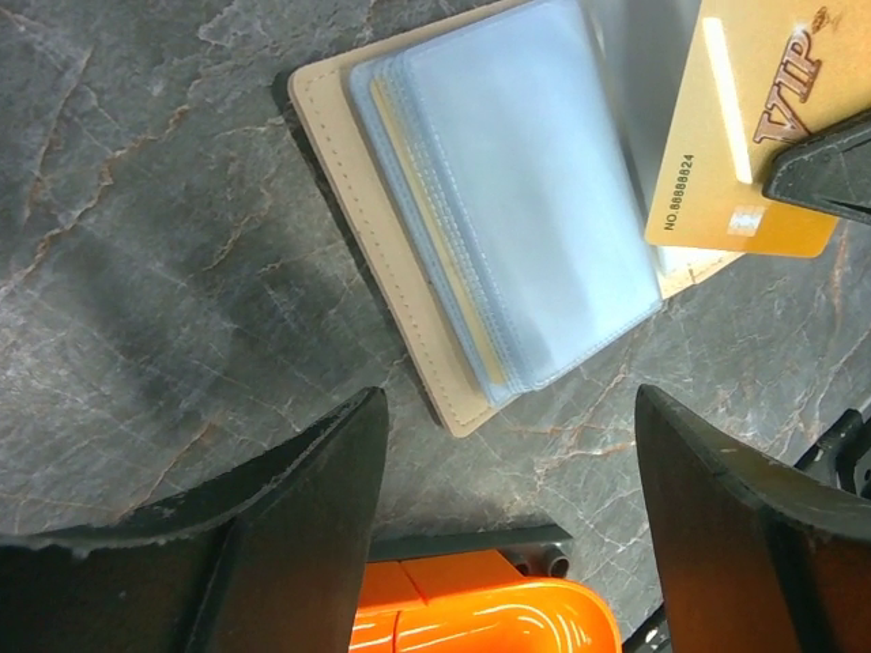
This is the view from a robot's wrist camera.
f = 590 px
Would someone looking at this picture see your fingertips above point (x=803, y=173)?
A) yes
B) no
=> B
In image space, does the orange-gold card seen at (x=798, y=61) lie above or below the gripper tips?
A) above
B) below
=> A
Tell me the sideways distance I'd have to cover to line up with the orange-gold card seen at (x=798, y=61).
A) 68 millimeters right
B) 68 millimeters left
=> A
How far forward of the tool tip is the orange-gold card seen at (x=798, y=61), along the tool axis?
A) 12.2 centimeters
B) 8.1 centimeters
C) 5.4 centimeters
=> C
